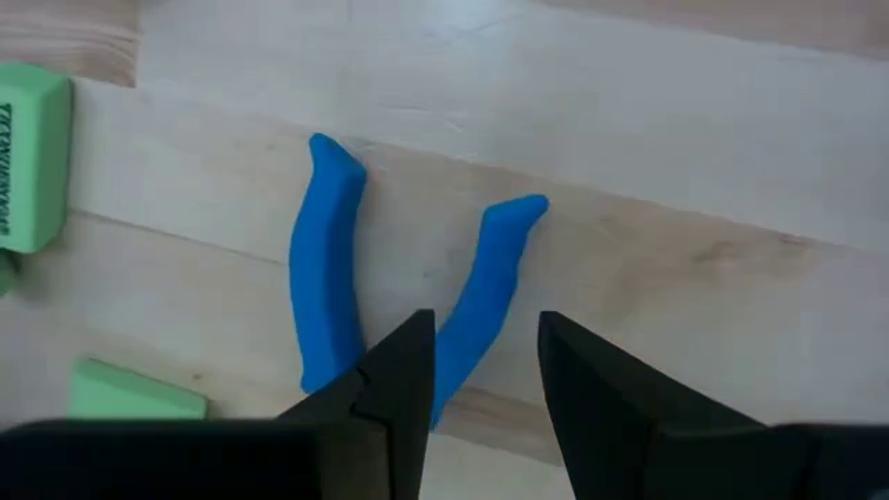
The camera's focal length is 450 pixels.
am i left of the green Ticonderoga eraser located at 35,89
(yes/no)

no

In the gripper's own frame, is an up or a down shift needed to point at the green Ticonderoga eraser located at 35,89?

up

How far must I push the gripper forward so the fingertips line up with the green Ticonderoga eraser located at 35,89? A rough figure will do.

approximately 5 cm

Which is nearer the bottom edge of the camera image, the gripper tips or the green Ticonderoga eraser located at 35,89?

the gripper tips

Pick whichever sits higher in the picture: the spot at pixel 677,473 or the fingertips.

the fingertips

